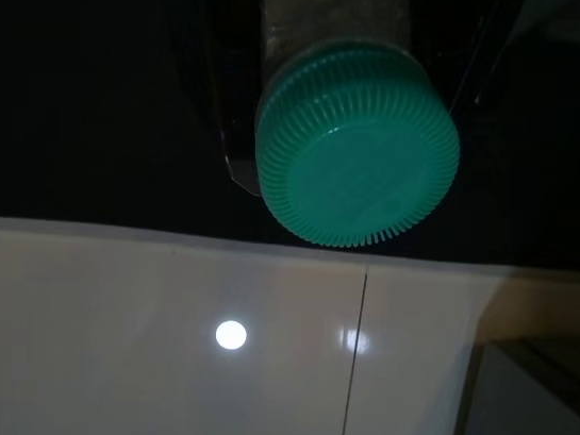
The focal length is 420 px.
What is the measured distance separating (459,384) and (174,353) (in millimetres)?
469

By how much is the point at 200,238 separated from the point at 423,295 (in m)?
0.354

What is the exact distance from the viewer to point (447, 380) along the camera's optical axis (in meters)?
0.691

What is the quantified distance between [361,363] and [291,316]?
0.142 metres

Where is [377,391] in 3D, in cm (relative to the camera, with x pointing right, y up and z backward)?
(14.4, -28.7, -68.4)

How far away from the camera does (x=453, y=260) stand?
0.656m

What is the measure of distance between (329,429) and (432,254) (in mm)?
335

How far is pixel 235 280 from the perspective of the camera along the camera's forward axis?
63.1 centimetres

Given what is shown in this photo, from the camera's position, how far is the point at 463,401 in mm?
701

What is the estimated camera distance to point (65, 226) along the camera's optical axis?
1.952 feet

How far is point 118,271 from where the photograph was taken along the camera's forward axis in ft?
2.007

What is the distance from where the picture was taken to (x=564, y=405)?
1.544 ft

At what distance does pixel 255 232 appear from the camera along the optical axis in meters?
0.619

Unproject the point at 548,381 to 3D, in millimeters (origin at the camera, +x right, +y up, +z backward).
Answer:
(328, -208, -527)

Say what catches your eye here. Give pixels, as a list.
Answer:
- ribbed green cap (360, 140)
